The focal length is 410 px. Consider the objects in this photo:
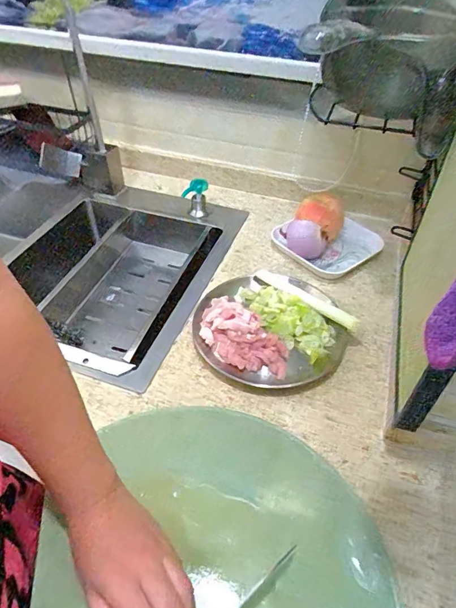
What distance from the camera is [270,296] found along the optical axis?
22.35 inches

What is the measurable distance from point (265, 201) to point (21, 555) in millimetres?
646

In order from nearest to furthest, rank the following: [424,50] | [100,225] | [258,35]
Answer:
[424,50], [258,35], [100,225]

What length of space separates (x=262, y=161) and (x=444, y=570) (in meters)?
0.659

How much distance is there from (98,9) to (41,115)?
0.239 meters

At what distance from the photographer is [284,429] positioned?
0.446 meters

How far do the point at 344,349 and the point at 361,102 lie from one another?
38.7 cm

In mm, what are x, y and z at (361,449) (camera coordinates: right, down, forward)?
(142, 154, 432)

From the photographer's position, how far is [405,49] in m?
0.444

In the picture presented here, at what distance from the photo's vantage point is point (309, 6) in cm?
55.7

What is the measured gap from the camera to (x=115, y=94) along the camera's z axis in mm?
811

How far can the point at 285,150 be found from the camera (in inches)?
28.94

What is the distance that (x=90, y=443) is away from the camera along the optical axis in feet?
1.135

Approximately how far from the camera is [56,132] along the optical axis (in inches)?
32.86

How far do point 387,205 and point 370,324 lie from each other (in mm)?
267

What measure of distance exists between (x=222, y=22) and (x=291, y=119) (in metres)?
0.181

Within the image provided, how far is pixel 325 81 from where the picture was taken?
58.9 centimetres

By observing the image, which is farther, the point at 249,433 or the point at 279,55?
the point at 279,55

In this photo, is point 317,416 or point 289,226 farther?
point 289,226

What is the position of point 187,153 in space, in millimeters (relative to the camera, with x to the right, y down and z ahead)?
(-82, -304, 823)

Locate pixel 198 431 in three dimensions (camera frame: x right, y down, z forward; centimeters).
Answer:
(-3.3, 14.0, 44.7)

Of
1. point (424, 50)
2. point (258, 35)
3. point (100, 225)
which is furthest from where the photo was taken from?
point (100, 225)
